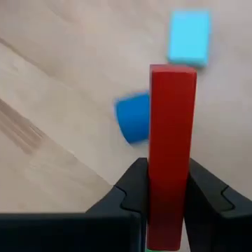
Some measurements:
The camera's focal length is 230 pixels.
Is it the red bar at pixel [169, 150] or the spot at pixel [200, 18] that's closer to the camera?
the red bar at pixel [169, 150]

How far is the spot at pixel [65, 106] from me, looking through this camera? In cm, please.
roughly 21.0 centimetres

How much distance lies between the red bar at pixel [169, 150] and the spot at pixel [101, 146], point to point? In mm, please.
roughly 131 millimetres

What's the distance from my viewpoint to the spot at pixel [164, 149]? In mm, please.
roughly 76 millimetres

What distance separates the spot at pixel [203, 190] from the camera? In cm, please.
roughly 6.9 centimetres

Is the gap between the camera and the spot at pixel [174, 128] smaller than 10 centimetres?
yes

